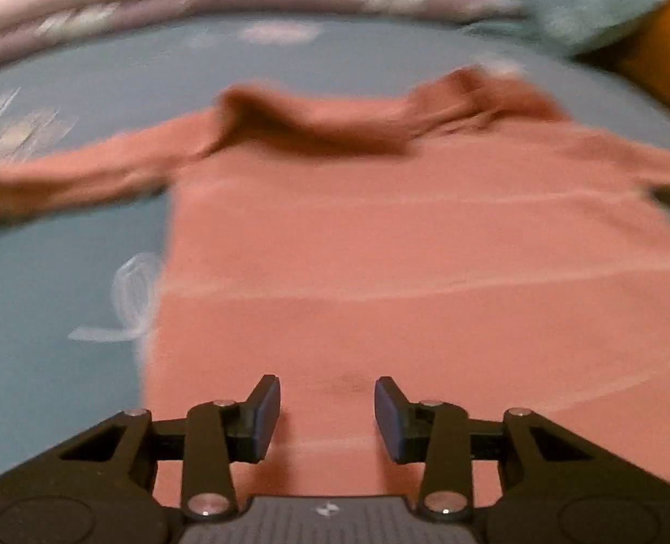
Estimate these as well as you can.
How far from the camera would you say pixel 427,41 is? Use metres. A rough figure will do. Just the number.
0.65
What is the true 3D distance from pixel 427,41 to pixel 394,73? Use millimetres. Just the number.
251
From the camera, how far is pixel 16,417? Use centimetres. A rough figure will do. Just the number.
15
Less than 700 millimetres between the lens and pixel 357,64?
Yes
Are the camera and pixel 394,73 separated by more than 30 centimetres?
Yes
